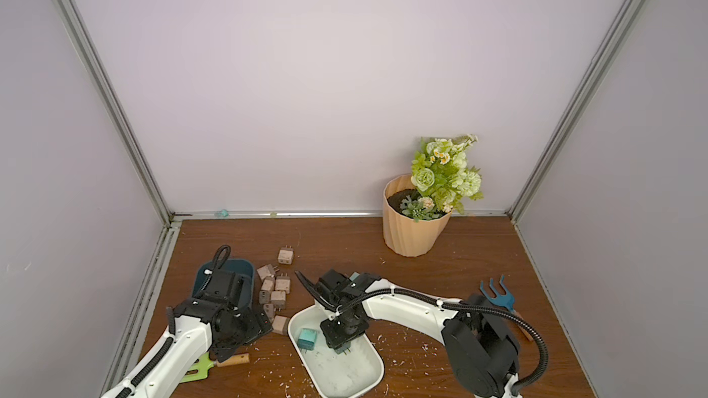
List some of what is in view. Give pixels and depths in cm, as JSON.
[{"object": "green artificial flower plant", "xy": [442, 179], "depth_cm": 93.4}, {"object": "brown plug far single", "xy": [285, 254], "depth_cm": 110.8}, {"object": "peach ribbed flower pot", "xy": [404, 235], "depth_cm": 103.4}]
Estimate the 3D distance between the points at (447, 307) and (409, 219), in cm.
45.1
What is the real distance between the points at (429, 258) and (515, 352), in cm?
57.8
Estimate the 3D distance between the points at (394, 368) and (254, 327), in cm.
37.1
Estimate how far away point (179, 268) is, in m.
1.114
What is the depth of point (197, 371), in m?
0.892
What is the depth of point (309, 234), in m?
1.182
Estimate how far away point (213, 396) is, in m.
0.866
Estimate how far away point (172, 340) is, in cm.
53.7
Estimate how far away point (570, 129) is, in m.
0.979
